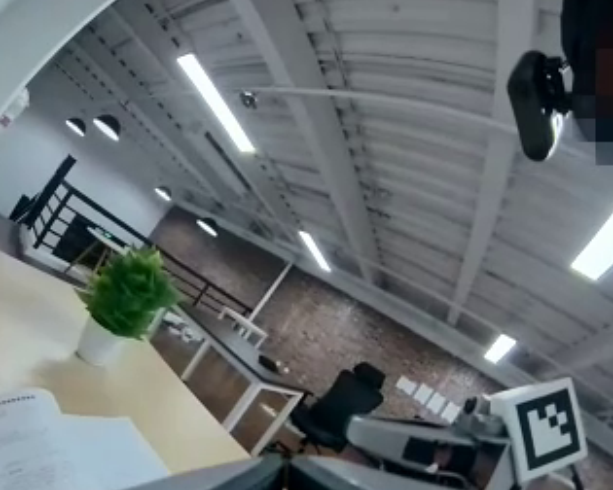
Q1. Which lies at a shorter distance from the camera: the spot at pixel (86, 366) or the spot at pixel (501, 144)?
A1. the spot at pixel (86, 366)

Q2. Checking: how far is the spot at pixel (510, 137) from my camera right now, in metres?
A2. roughly 1.56 m

Q3. What's the depth to the spot at pixel (503, 380), in metres?
A3. roughly 3.90 m

Q4. whether the spot at pixel (82, 454) is farther from the viewer than the spot at pixel (265, 308)
(Y/N)
A4. N

